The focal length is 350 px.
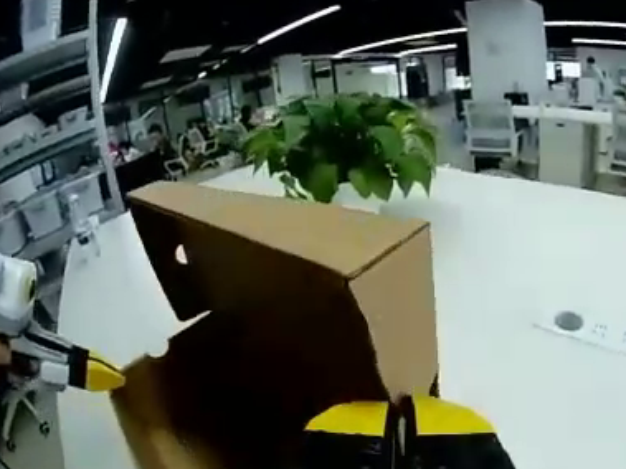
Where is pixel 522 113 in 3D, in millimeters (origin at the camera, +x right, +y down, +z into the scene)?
(1881, -1152, 2664)

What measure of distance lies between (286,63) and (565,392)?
6361 millimetres

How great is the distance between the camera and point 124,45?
4106 mm

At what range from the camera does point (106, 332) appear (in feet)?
1.815

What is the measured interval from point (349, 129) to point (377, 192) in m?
0.123

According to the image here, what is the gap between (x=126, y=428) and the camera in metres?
0.257

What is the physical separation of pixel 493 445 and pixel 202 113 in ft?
21.350

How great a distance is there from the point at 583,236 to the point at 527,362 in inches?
14.52

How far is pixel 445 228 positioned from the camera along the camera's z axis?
67.6cm

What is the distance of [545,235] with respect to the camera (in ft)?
1.838

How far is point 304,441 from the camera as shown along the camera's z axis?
0.253ft

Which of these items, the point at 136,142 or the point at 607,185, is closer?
the point at 607,185

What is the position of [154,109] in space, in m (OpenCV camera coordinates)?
(-2.933, -2.136, 5.517)

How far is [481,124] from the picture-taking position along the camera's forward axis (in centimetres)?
284.5

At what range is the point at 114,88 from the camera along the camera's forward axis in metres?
5.118

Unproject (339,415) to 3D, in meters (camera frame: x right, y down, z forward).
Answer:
(0.005, 0.052, 0.091)

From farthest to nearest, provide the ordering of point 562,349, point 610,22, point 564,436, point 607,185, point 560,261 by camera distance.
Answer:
point 610,22, point 607,185, point 560,261, point 562,349, point 564,436

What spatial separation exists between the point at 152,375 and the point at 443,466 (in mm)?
357

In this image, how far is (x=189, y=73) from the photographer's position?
558.9 centimetres

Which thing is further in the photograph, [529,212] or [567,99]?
[567,99]

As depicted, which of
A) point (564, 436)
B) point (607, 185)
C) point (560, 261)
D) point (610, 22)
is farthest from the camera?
point (610, 22)

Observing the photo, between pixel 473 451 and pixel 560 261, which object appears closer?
pixel 473 451

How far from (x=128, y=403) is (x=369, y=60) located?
6.102 m
